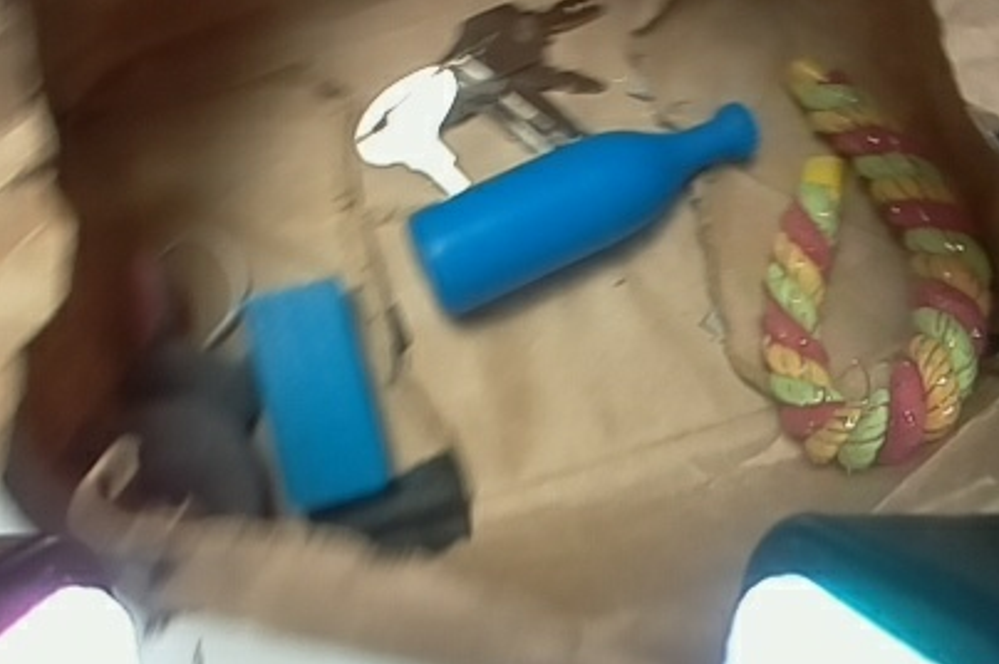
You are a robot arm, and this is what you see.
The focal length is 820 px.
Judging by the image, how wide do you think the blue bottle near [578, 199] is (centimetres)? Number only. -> 3.1
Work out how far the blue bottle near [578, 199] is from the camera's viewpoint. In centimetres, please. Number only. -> 23.3
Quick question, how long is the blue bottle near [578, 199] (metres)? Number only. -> 0.109
